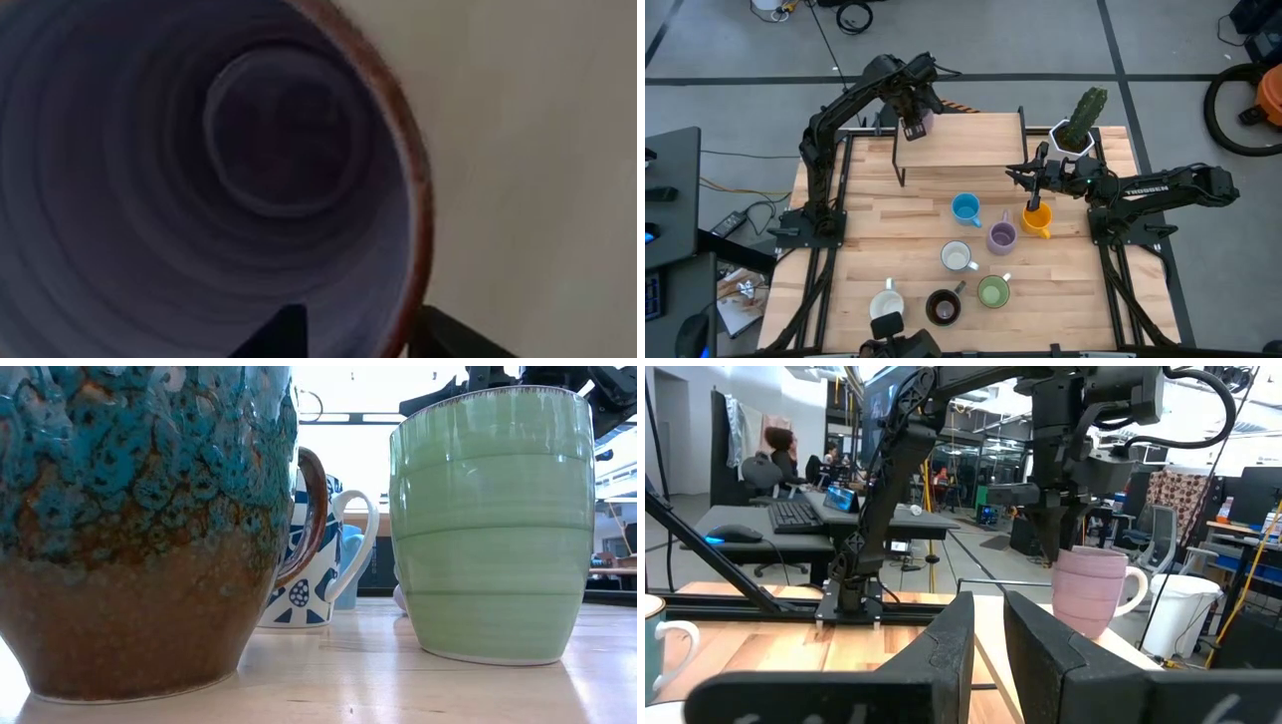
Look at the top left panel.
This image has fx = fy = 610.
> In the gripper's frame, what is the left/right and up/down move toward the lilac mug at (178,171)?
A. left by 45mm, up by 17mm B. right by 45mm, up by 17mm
A
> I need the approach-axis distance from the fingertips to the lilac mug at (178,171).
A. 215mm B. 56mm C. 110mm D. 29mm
B
